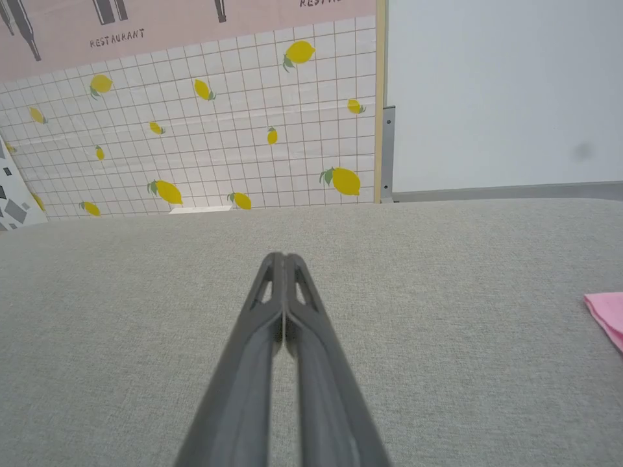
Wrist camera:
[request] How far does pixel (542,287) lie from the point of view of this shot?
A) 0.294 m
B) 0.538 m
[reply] A
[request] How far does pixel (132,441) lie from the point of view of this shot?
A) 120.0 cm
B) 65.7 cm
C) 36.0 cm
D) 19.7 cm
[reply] D
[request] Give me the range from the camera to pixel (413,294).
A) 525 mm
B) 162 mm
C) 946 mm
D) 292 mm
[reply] D
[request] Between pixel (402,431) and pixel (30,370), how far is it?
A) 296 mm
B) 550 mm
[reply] A
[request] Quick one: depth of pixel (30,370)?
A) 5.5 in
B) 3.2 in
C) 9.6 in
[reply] C
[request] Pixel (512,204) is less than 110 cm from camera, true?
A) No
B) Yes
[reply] B
